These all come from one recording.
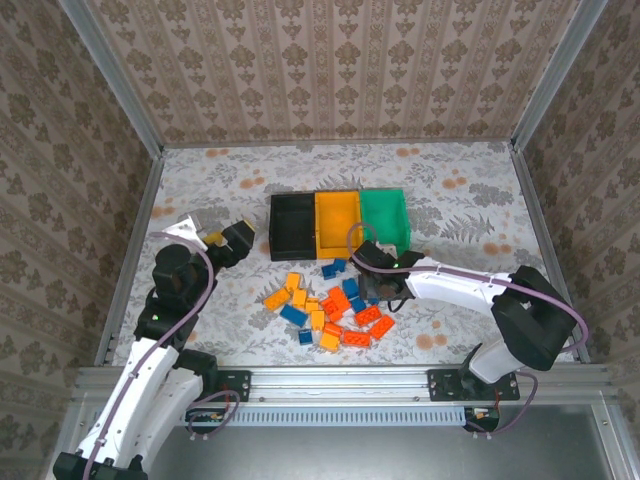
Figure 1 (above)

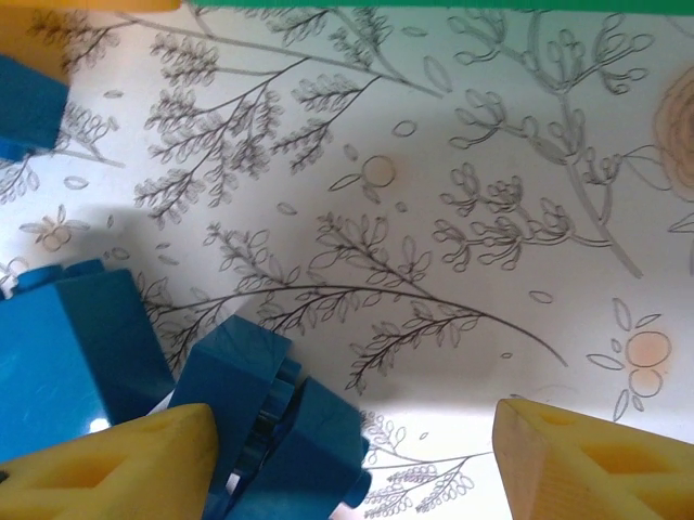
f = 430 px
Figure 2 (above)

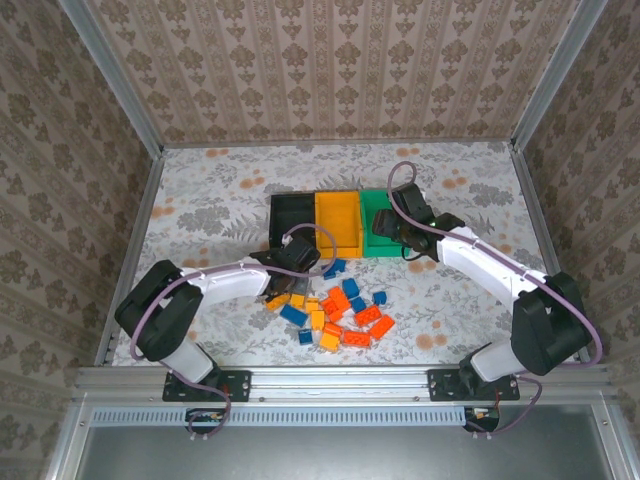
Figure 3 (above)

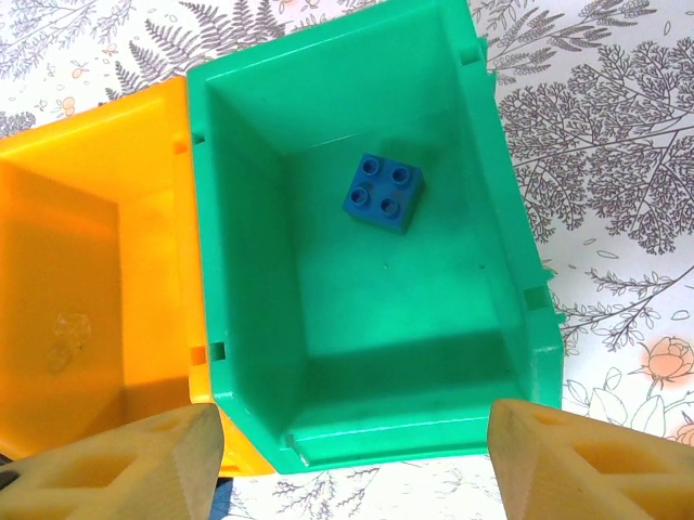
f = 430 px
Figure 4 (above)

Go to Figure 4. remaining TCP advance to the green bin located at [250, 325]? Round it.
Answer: Approximately 7 cm
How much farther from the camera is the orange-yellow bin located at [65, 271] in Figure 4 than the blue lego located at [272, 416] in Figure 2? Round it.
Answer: 13 cm
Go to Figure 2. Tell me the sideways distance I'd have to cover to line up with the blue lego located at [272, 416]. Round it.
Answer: Left: 2 cm
